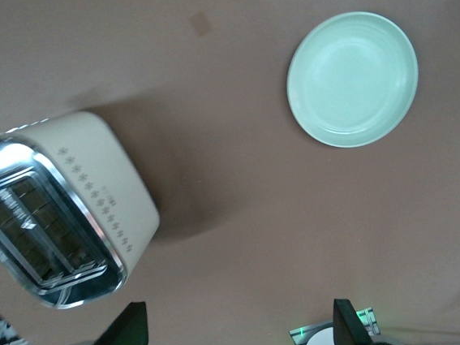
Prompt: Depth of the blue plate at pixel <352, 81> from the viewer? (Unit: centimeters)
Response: That's 49.8 cm.

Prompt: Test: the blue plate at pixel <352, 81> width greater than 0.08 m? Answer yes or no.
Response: Yes.

